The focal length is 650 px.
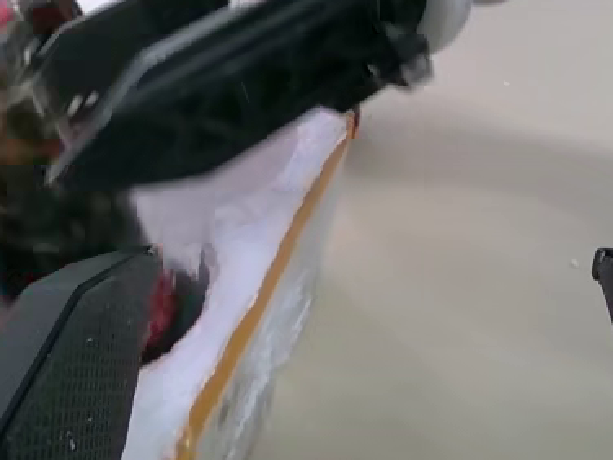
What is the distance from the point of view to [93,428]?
0.249 feet

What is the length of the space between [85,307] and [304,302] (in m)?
0.231

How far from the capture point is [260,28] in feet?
0.404

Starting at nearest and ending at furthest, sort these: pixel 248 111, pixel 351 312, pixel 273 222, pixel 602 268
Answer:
pixel 602 268, pixel 248 111, pixel 273 222, pixel 351 312

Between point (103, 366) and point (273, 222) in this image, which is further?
point (273, 222)

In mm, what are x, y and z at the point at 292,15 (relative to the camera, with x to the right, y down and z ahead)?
(-3, -42, 125)

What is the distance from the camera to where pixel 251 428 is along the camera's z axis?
0.846ft

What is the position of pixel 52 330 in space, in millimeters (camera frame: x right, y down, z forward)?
(-27, 11, 71)

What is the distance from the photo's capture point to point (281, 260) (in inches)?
8.47

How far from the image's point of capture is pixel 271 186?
0.230 meters

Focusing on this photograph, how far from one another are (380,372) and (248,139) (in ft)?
0.604

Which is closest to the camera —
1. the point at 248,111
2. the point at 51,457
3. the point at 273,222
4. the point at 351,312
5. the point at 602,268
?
the point at 51,457

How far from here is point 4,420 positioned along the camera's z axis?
0.060 meters

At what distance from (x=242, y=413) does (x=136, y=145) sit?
0.139 meters

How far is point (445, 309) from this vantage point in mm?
315

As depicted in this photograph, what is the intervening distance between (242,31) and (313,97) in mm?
22

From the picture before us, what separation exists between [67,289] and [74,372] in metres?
0.011

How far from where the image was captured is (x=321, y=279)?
32.7cm

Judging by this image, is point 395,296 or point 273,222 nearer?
point 273,222

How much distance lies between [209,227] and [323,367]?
0.105m

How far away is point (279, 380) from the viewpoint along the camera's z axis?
0.287 m

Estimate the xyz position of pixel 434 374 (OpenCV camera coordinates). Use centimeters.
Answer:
(5.7, 6.5, 29.0)

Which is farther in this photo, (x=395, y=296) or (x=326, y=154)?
(x=395, y=296)
